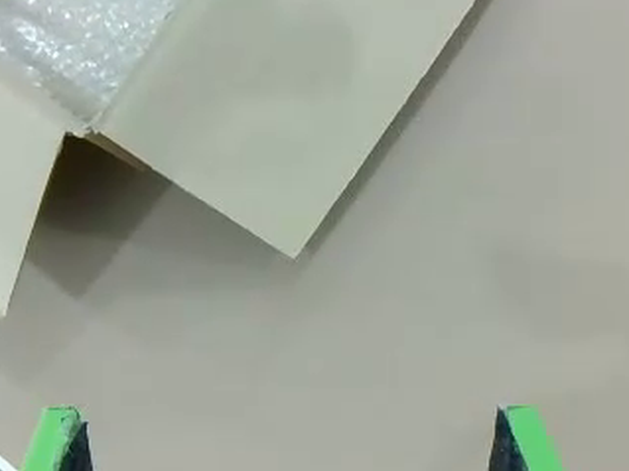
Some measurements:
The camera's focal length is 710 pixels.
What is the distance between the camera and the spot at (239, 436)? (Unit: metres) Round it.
0.40 metres
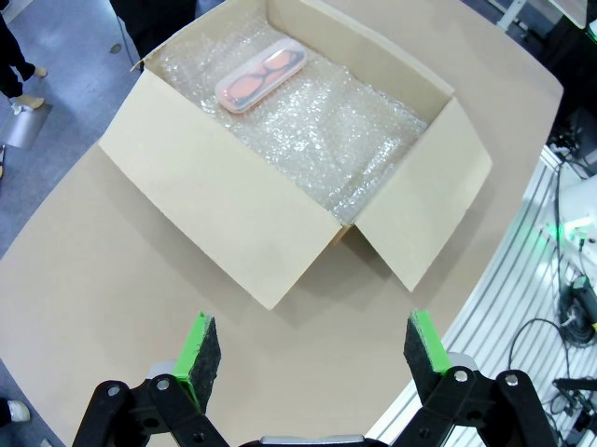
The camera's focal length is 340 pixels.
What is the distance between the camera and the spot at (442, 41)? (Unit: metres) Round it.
0.58 metres
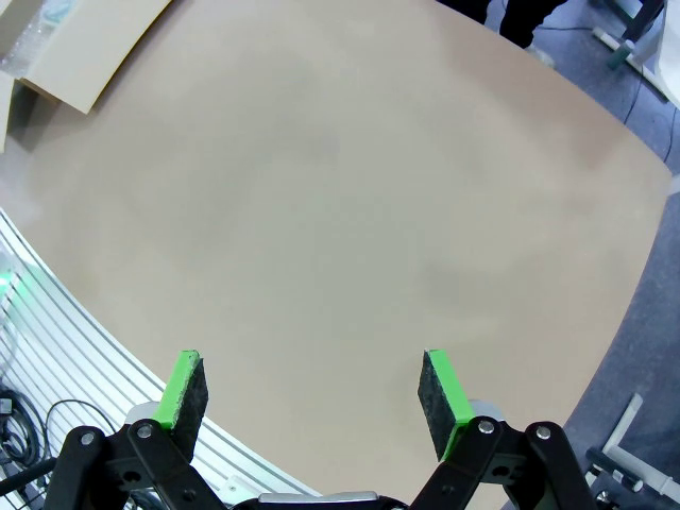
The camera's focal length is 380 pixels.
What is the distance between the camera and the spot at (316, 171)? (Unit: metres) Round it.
0.41 metres
